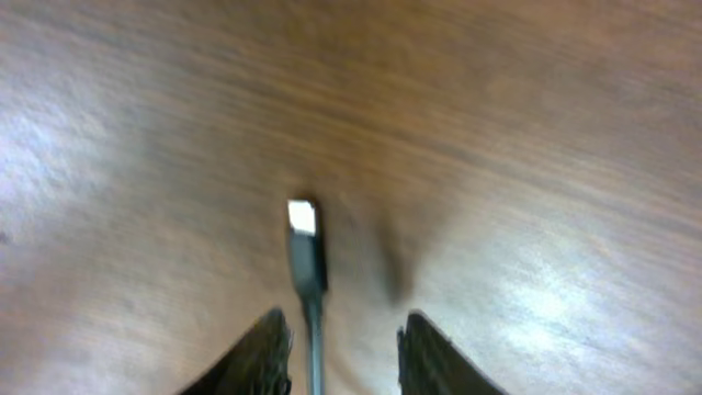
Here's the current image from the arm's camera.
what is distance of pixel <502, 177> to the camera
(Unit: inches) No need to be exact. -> ~3 in
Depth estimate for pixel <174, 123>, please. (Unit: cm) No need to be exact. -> ~9 cm
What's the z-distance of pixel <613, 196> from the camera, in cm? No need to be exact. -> ~9 cm
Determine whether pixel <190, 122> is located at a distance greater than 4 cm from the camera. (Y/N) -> Y
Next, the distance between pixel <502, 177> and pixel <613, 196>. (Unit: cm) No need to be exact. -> ~3 cm
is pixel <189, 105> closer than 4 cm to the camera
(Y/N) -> N
